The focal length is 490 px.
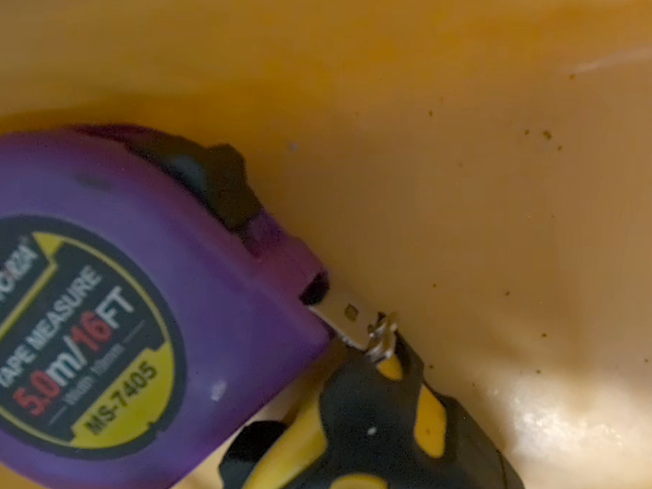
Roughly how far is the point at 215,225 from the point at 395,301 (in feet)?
0.15

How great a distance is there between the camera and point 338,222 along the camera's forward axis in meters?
0.11

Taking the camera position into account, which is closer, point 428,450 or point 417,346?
point 428,450

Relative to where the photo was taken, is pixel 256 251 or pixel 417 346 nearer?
pixel 256 251

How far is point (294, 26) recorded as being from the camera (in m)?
0.11

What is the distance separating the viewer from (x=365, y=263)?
0.375 feet

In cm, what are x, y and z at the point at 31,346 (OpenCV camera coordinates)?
(-5.1, 1.8, 10.0)

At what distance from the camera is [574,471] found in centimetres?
11.1

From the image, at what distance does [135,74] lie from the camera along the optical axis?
120 millimetres

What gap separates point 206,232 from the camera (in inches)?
3.47

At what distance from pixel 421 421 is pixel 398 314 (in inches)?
1.10

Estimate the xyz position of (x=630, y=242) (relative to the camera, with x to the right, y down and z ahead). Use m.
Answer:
(0.067, -0.001, 0.097)

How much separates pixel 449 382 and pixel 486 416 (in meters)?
0.01

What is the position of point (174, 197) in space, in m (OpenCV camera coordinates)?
(-0.024, -0.006, 0.089)

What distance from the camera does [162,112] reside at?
120 mm

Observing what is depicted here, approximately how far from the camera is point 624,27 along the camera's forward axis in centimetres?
9.2

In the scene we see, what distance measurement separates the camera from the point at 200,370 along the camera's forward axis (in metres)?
0.09

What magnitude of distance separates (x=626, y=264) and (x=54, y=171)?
0.360 ft

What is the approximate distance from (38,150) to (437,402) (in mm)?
85

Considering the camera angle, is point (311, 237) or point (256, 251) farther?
point (311, 237)

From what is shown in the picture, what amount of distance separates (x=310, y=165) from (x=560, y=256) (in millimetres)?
59
